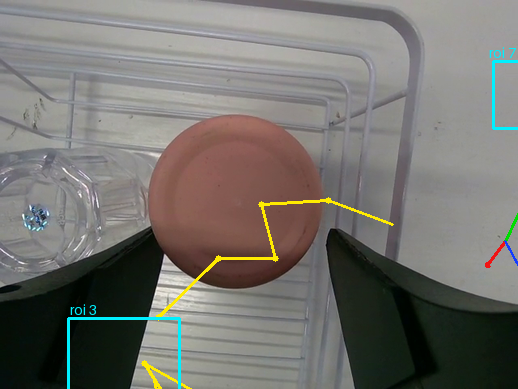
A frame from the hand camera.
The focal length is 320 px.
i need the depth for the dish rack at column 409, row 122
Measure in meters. 0.145 metres
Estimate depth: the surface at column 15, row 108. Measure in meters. 0.253 metres
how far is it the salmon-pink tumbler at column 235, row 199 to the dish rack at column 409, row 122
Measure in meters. 0.093 metres
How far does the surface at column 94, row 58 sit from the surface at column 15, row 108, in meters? 0.076 metres
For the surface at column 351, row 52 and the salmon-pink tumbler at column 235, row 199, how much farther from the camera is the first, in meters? 0.150 metres
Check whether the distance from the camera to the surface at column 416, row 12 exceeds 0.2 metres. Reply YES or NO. YES
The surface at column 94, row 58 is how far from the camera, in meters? 0.251 metres
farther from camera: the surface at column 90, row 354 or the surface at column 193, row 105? The surface at column 193, row 105
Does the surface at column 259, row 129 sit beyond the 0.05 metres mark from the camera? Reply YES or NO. YES
